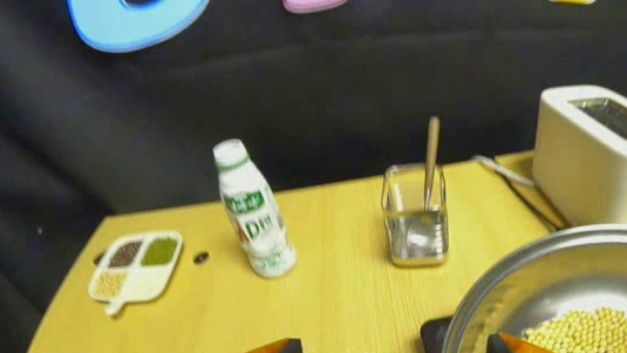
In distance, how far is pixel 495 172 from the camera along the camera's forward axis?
58.1 centimetres

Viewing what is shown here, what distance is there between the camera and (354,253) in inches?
19.32

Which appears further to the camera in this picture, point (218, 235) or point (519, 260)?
point (218, 235)

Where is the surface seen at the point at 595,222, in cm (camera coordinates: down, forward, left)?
(6.5, 34.9, -33.0)

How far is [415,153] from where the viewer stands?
73.7 centimetres

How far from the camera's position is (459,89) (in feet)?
2.175

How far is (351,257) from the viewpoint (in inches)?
19.11

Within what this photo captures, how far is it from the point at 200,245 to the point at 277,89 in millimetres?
335

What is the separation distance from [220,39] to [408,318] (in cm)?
57.4

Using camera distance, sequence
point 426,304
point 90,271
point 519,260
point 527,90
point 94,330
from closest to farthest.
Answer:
point 519,260 → point 426,304 → point 94,330 → point 90,271 → point 527,90

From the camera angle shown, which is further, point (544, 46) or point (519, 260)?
point (544, 46)

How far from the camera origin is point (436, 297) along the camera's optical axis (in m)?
0.384

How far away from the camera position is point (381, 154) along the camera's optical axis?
738 mm

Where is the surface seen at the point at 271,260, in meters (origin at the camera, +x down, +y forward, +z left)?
(0.121, 0.468, 0.057)

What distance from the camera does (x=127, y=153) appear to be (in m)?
0.695

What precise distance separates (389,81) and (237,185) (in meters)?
0.395

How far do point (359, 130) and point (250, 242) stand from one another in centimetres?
36.5

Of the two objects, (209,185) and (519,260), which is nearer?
(519,260)

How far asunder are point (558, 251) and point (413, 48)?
0.520m

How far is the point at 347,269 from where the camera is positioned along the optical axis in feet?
1.533

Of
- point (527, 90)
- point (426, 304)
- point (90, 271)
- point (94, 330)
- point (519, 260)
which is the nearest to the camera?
point (519, 260)

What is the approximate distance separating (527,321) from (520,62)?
1.962 feet

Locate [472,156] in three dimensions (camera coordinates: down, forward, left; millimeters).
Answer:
(-48, 736, -333)
